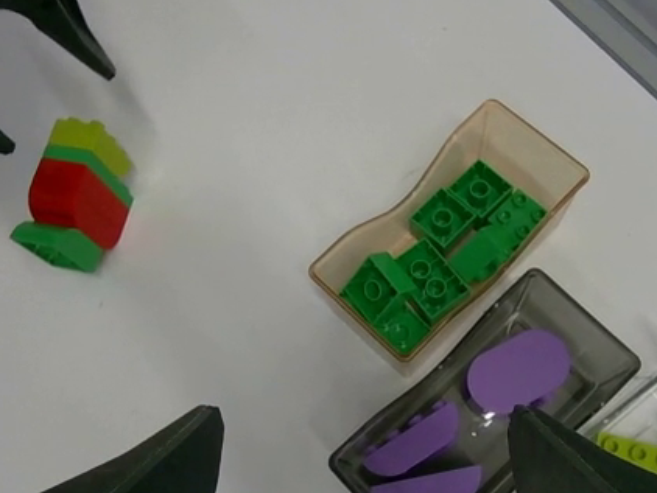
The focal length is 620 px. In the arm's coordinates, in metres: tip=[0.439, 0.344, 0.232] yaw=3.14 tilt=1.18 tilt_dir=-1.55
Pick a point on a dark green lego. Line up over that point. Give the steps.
Dark green lego: at (442, 221)
Going straight down, the gripper lands at: (390, 486)
Gap right in the picture ≈ 0.038 m
Gap up in the picture ≈ 0.173 m
Picture right, in the arm's axes = (cos(yaw), sin(yaw)) = (cos(3.14), sin(3.14)) = (-1.000, 0.002)
Picture up, in the arm's axes = (-sin(yaw), cos(yaw)) = (-0.002, -1.000)
Move = gap right × picture right + gap up × picture up = 0.038 × (-1.000, 0.002) + 0.173 × (-0.002, -1.000) = (-0.038, -0.173) m
Goal = tip + move = (0.439, 0.344) + (-0.038, -0.173) = (0.401, 0.171) m
Distance to move = √((-0.038)² + (-0.173)²) = 0.177 m
Lined up already (within 0.02 m)? 0.177 ≥ 0.02, so no
